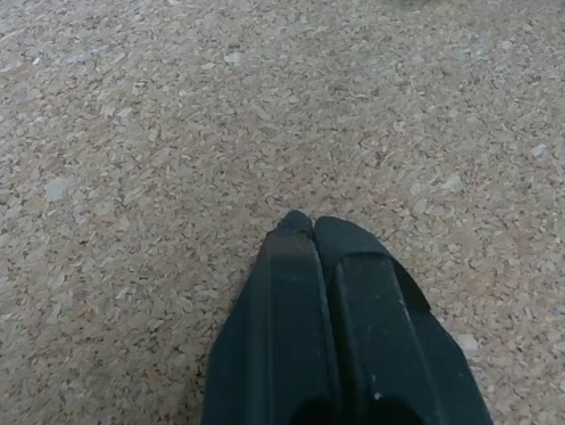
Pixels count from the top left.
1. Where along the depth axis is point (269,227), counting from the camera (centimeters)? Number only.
10.8
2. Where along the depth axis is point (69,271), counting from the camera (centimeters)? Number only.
9.9
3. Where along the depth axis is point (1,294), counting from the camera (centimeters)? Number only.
9.6
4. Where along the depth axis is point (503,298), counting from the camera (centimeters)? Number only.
10.4
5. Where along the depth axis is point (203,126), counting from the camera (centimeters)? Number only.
11.9
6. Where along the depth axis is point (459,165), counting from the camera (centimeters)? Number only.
12.0
